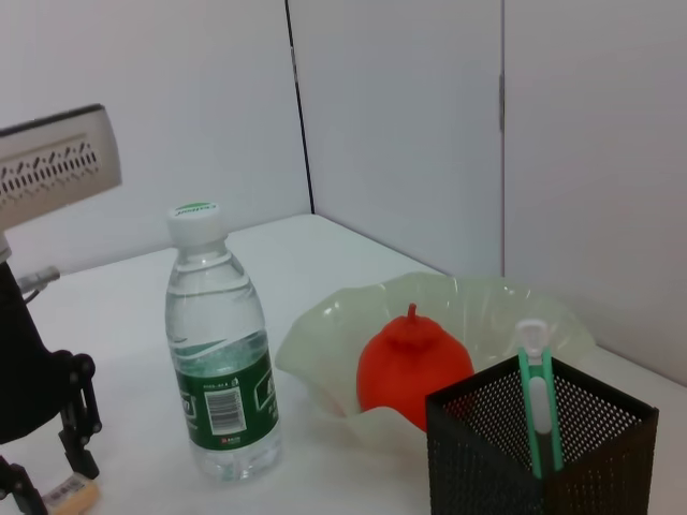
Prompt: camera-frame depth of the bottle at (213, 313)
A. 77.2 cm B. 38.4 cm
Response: B

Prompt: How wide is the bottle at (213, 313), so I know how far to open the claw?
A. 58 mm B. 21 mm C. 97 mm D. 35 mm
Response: A

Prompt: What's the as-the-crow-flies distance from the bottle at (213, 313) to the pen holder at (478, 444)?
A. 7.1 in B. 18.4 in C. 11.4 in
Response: A

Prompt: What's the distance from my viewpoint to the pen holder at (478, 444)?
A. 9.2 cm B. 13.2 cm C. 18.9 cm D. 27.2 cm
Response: D

